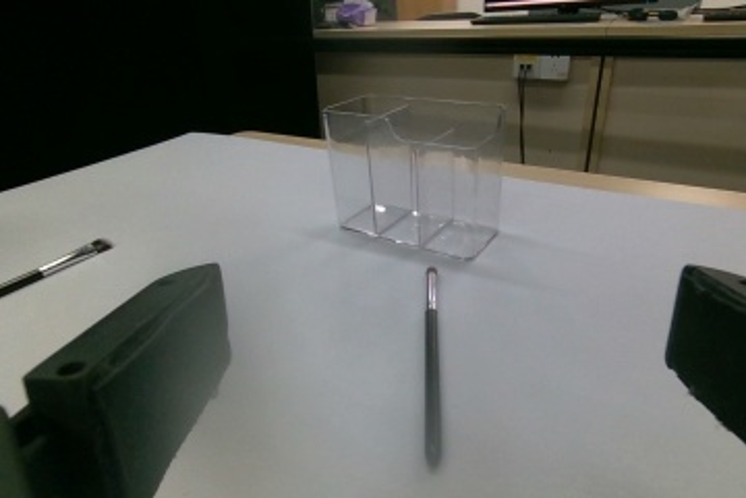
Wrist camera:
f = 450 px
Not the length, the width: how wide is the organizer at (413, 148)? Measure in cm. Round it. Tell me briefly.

roughly 13 cm

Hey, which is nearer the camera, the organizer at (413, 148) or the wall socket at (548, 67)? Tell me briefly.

The closer one is the organizer.

